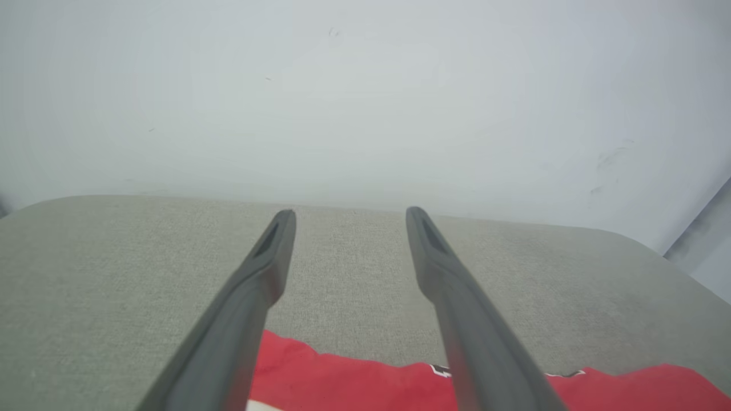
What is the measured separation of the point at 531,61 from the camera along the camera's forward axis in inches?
21.72

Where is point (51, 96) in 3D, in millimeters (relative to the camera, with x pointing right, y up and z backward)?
(-544, 174, -457)

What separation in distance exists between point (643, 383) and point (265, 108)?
2.042 feet

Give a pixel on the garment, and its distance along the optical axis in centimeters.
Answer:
(354, 382), 20.8 centimeters

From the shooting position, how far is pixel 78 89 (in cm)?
46.0

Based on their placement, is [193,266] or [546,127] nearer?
[193,266]

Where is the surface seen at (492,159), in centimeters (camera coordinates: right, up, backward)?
(29.7, 8.4, -64.9)

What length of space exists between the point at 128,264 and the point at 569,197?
920mm

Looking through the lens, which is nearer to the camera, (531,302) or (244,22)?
(531,302)

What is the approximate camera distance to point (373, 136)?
57.9 centimetres

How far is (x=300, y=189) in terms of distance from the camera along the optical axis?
612 millimetres

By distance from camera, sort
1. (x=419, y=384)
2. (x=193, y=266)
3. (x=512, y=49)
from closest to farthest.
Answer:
1. (x=419, y=384)
2. (x=193, y=266)
3. (x=512, y=49)

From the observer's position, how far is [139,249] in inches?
12.08

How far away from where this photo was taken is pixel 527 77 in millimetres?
566

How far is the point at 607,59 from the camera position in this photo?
0.572 metres

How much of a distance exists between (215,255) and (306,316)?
134 mm

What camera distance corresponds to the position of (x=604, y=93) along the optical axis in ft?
2.001

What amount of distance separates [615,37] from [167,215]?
880 mm
